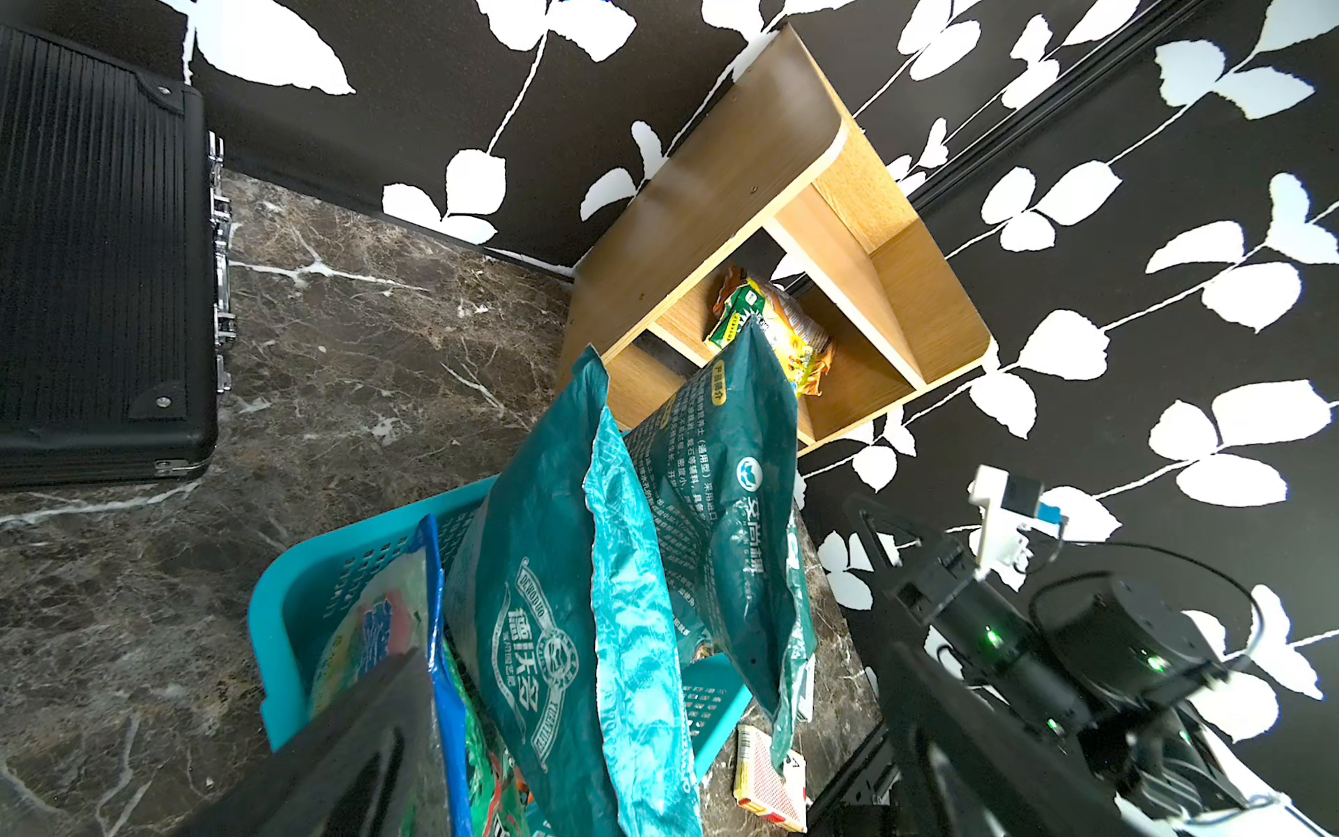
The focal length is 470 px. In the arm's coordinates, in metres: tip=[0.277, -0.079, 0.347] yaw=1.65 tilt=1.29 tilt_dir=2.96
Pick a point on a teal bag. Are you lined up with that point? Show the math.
Teal bag: pixel (713, 446)
Spot straight below the gripper: (295, 791)
Gap right in the image ≈ 0.056 m
Gap up in the image ≈ 0.097 m
Image right, in the arm's axes = (cos(yaw), sin(yaw)) = (cos(1.65), sin(1.65)) = (-0.079, 0.997)
Image up, in the arm's axes = (-sin(yaw), cos(yaw)) = (-0.997, -0.079)
Move = gap right × image right + gap up × image up = 0.056 × (-0.079, 0.997) + 0.097 × (-0.997, -0.079) = (-0.101, 0.048) m
New position = tip + move = (0.277, -0.079) + (-0.101, 0.048) = (0.176, -0.031) m
Distance to move = √((-0.101)² + 0.048²) = 0.112 m
Lined up (within 0.02 m)? 0.112 ≥ 0.02, so no
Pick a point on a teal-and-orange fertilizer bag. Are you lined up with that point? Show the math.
Teal-and-orange fertilizer bag: pixel (579, 518)
Spot straight below the gripper: (295, 791)
Gap right in the image ≈ 0.004 m
Gap up in the image ≈ 0.054 m
Image right, in the arm's axes = (cos(yaw), sin(yaw)) = (cos(1.65), sin(1.65)) = (-0.079, 0.997)
Image up, in the arm's axes = (-sin(yaw), cos(yaw)) = (-0.997, -0.079)
Move = gap right × image right + gap up × image up = 0.004 × (-0.079, 0.997) + 0.054 × (-0.997, -0.079) = (-0.054, 0.000) m
New position = tip + move = (0.277, -0.079) + (-0.054, 0.000) = (0.223, -0.079) m
Distance to move = √((-0.054)² + 0.000²) = 0.054 m
Lined up (within 0.02 m)? 0.054 ≥ 0.02, so no
